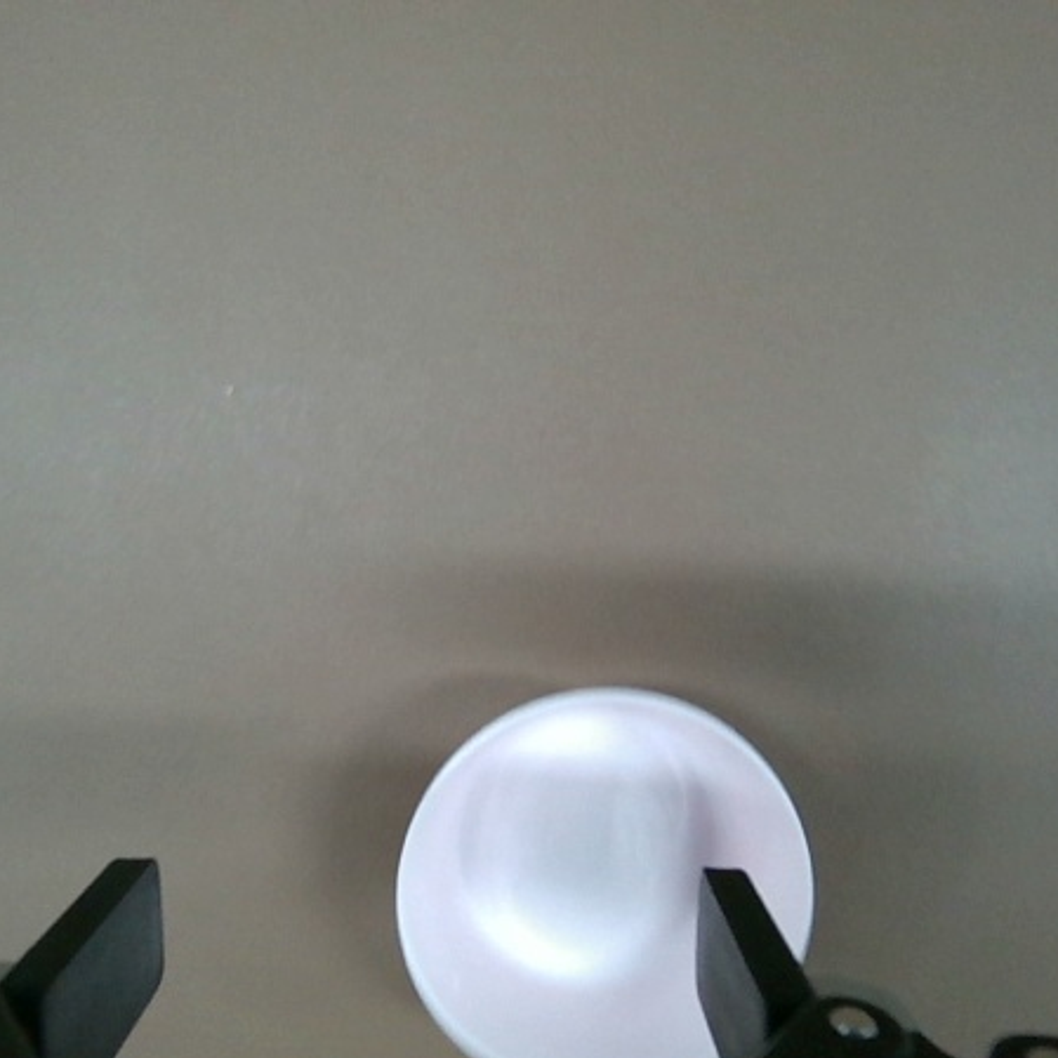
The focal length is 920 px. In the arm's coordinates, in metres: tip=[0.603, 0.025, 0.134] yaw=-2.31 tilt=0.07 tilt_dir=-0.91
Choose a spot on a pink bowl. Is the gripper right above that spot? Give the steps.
Pink bowl: pixel (604, 891)
Going straight down, the gripper lands at: (449, 781)
Offset right in the image: about 0.049 m
Offset up in the image: about -0.045 m
Image right, in the arm's axes = (cos(yaw), sin(yaw)) = (cos(-2.31), sin(-2.31)) = (-0.674, -0.739)
Image up, in the arm's axes = (-sin(yaw), cos(yaw)) = (0.739, -0.674)
Move = offset right * image right + offset up * image up = 0.049 * (-0.674, -0.739) + (-0.045) * (0.739, -0.674) = (-0.066, -0.006) m
New position = tip + move = (0.603, 0.025) + (-0.066, -0.006) = (0.537, 0.019) m
Length of the move = sqrt((-0.066)^2 + (-0.006)^2) = 0.066 m
Lined up (within 0.02 m)? 0.066 >= 0.02, so no
